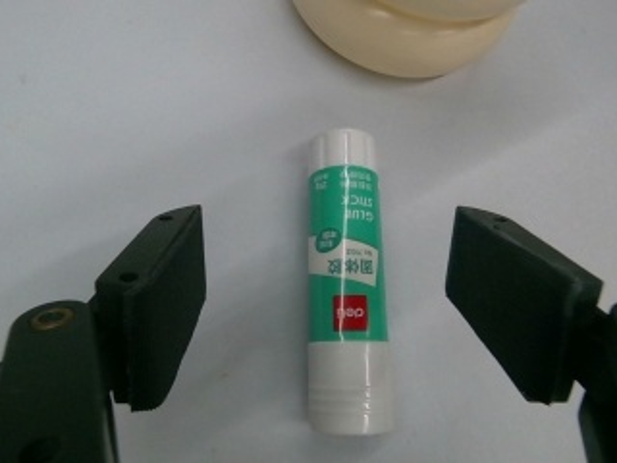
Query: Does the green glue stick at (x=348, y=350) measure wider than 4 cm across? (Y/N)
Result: N
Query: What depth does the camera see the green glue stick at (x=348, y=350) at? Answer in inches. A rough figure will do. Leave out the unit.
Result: 5
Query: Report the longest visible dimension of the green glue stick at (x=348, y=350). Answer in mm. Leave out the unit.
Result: 97
